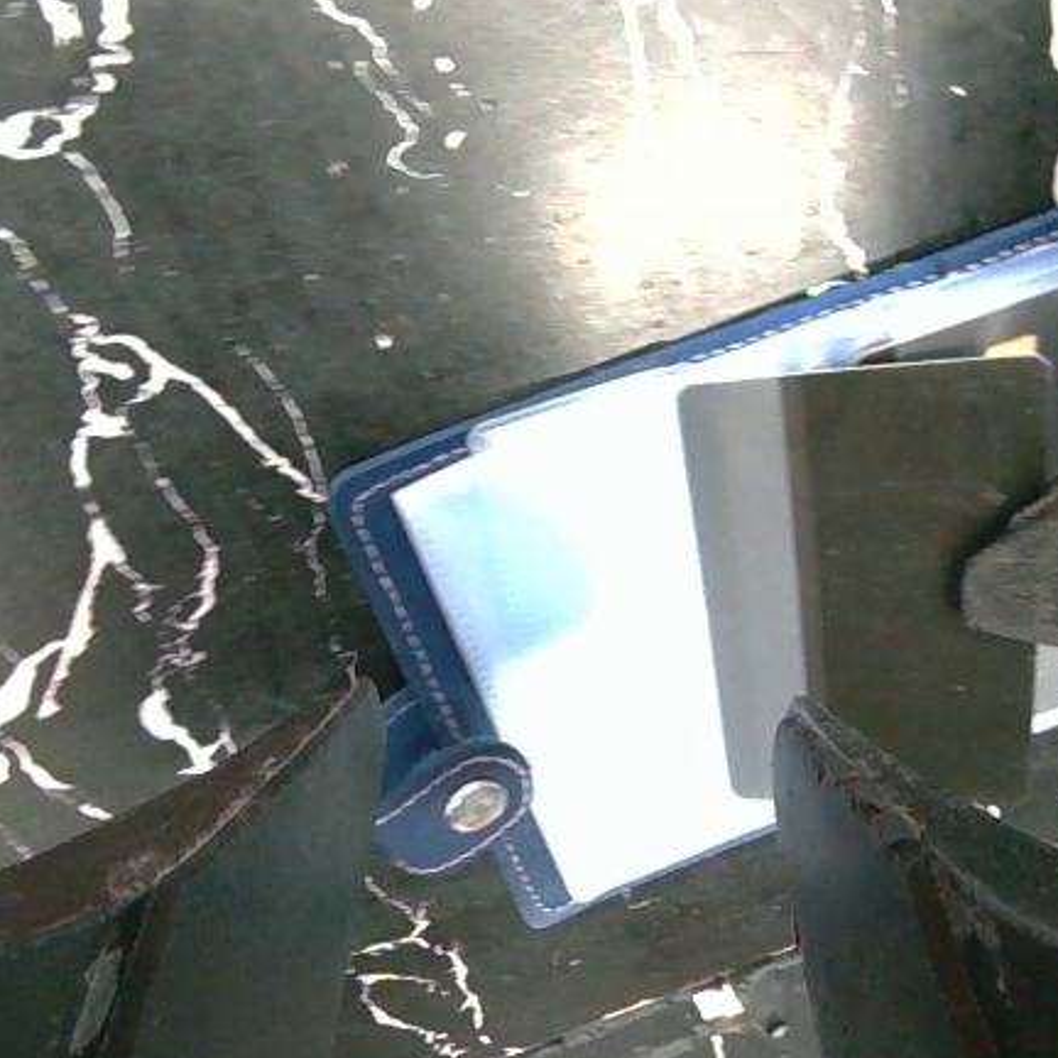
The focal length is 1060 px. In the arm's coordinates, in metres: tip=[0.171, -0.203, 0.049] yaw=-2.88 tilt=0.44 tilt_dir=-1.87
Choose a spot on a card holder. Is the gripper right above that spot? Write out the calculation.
Card holder: at (471, 557)
Spot straight below the gripper: (526, 602)
Offset right in the picture ≈ -0.008 m
Offset up in the picture ≈ 0.009 m
Picture right, in the arm's axes = (cos(yaw), sin(yaw)) = (cos(-2.88), sin(-2.88)) = (-0.966, -0.259)
Picture up, in the arm's axes = (-sin(yaw), cos(yaw)) = (0.259, -0.966)
Move = offset right · picture right + offset up · picture up = -0.008 · (-0.966, -0.259) + 0.009 · (0.259, -0.966) = (0.010, -0.007) m
Target = tip + move = (0.171, -0.203) + (0.010, -0.007) = (0.181, -0.210) m
Length of the move = √(0.010² + (-0.007)²) = 0.012 m
Lined up (within 0.02 m)? 0.012 < 0.02, so yes
